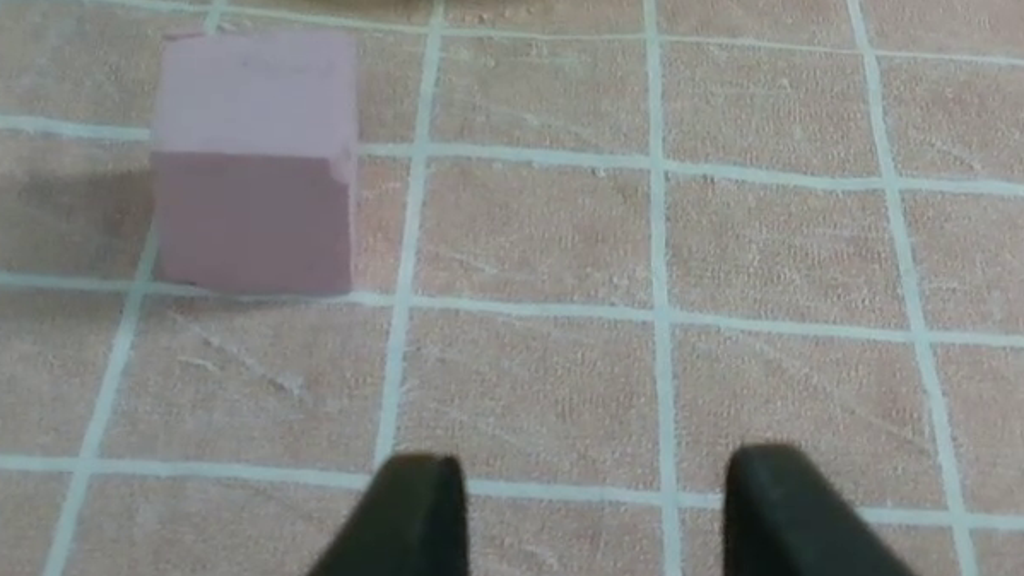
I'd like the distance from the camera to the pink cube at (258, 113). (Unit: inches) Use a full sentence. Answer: The distance from the camera to the pink cube at (258, 113) is 10.4 in.
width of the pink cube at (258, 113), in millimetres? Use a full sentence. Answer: The pink cube at (258, 113) is roughly 34 mm across.
